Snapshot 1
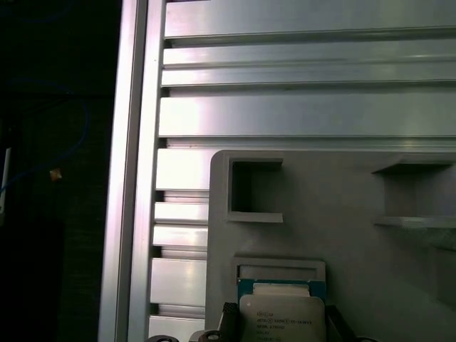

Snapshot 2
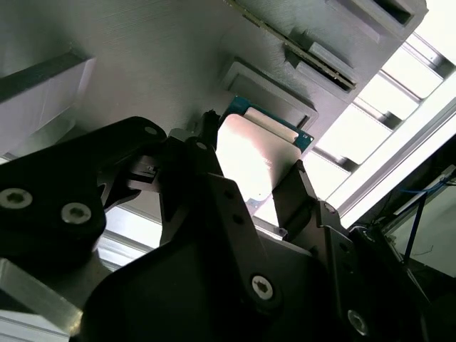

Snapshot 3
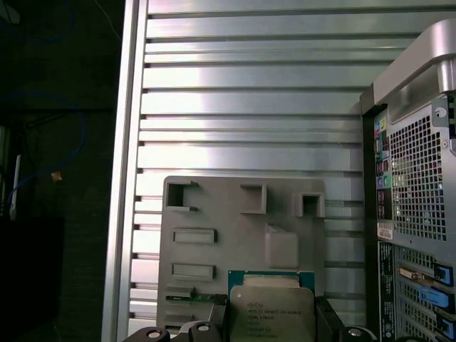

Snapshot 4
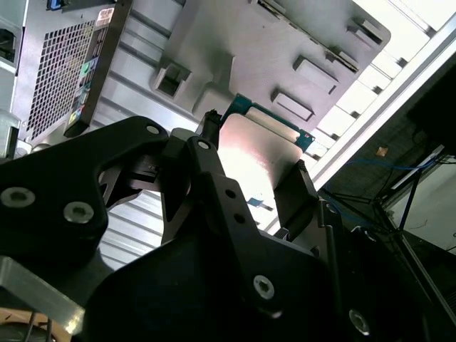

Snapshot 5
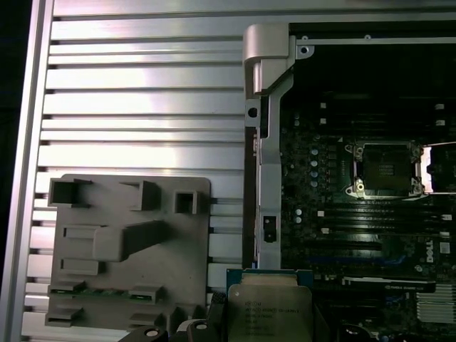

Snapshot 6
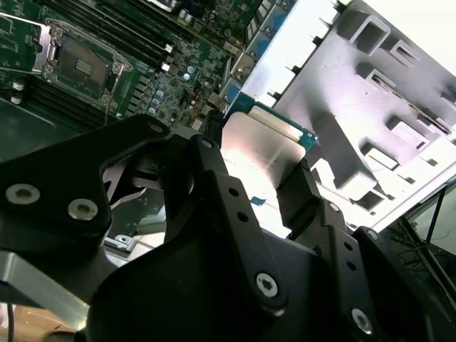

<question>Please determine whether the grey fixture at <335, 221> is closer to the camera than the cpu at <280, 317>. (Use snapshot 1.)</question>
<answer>nope</answer>
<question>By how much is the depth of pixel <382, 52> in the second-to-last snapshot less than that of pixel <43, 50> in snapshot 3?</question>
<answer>126.2 centimeters</answer>
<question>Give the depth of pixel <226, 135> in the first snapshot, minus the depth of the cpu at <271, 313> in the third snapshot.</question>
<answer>5.1 centimeters</answer>
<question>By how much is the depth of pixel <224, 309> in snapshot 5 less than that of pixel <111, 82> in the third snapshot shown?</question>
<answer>132.3 centimeters</answer>
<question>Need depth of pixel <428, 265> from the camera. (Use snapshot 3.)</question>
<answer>around 24.3 centimeters</answer>
